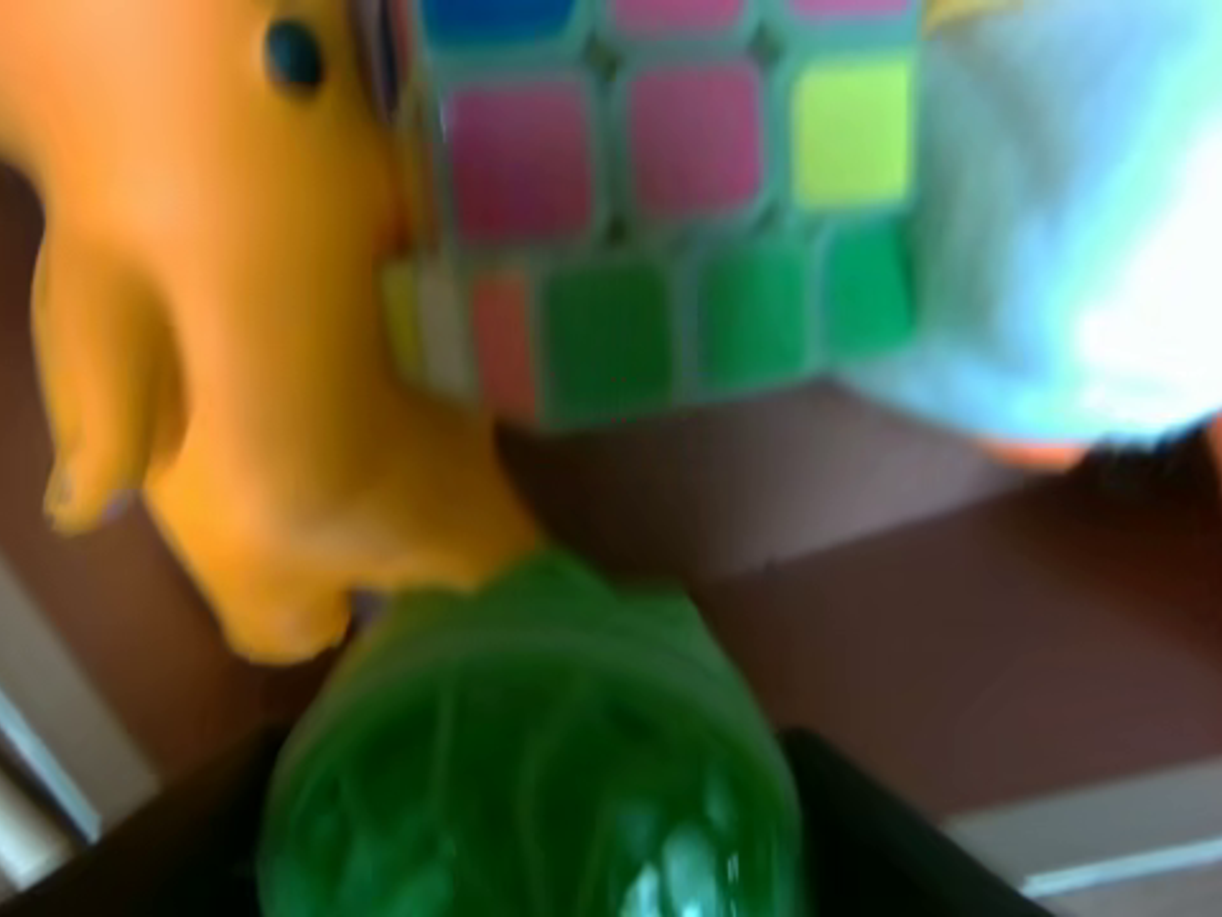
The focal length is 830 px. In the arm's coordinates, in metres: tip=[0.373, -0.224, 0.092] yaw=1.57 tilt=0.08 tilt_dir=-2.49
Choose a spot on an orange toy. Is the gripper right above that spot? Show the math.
Orange toy: pixel (232, 334)
Going straight down, the gripper lands at: (556, 448)
Offset right in the image: about -0.042 m
Offset up in the image: about 0.040 m
Image right, in the arm's axes = (cos(yaw), sin(yaw)) = (cos(1.57), sin(1.57)) = (0.001, 1.000)
Image up, in the arm's axes = (-sin(yaw), cos(yaw)) = (-1.000, 0.001)
Move = offset right * image right + offset up * image up = -0.042 * (0.001, 1.000) + 0.040 * (-1.000, 0.001) = (-0.040, -0.042) m
Target = tip + move = (0.373, -0.224) + (-0.040, -0.042) = (0.333, -0.266) m
Distance to move = sqrt((-0.040)^2 + (-0.042)^2) = 0.058 m
Lined up (within 0.02 m)? 0.058 >= 0.02, so no
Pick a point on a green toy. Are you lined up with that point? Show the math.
Green toy: pixel (523, 742)
Going straight down, the gripper lands at: (556, 448)
Offset right in the image: about 0.001 m
Offset up in the image: about 0.017 m, after correcting for the viewing angle (in raw pixels, the point is below the landing spot)
Image right, in the arm's axes = (cos(yaw), sin(yaw)) = (cos(1.57), sin(1.57)) = (0.001, 1.000)
Image up, in the arm's axes = (-sin(yaw), cos(yaw)) = (-1.000, 0.001)
Move = offset right * image right + offset up * image up = 0.001 * (0.001, 1.000) + 0.017 * (-1.000, 0.001) = (-0.017, 0.001) m
Target = tip + move = (0.373, -0.224) + (-0.017, 0.001) = (0.356, -0.223) m
Distance to move = sqrt((-0.017)^2 + 0.001^2) = 0.017 m
Lined up (within 0.02 m)? 0.017 < 0.02, so yes
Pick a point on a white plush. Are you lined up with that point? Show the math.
White plush: pixel (1146, 205)
Going straight down, the gripper lands at: (556, 448)
Offset right in the image: about 0.063 m
Offset up in the image: about 0.060 m
Image right, in the arm's axes = (cos(yaw), sin(yaw)) = (cos(1.57), sin(1.57)) = (0.001, 1.000)
Image up, in the arm's axes = (-sin(yaw), cos(yaw)) = (-1.000, 0.001)
Move = offset right * image right + offset up * image up = 0.063 * (0.001, 1.000) + 0.060 * (-1.000, 0.001) = (-0.060, 0.063) m
Target = tip + move = (0.373, -0.224) + (-0.060, 0.063) = (0.313, -0.161) m
Distance to move = sqrt((-0.060)^2 + 0.063^2) = 0.087 m
Lined up (within 0.02 m)? 0.087 >= 0.02, so no
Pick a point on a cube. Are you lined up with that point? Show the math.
Cube: pixel (663, 205)
Going straight down, the gripper lands at: (556, 448)
Offset right in the image: about 0.013 m
Offset up in the image: about 0.059 m
Image right, in the arm's axes = (cos(yaw), sin(yaw)) = (cos(1.57), sin(1.57)) = (0.001, 1.000)
Image up, in the arm's axes = (-sin(yaw), cos(yaw)) = (-1.000, 0.001)
Move = offset right * image right + offset up * image up = 0.013 * (0.001, 1.000) + 0.059 * (-1.000, 0.001) = (-0.059, 0.013) m
Target = tip + move = (0.373, -0.224) + (-0.059, 0.013) = (0.314, -0.211) m
Distance to move = sqrt((-0.059)^2 + 0.013^2) = 0.060 m
Lined up (within 0.02 m)? 0.060 >= 0.02, so no
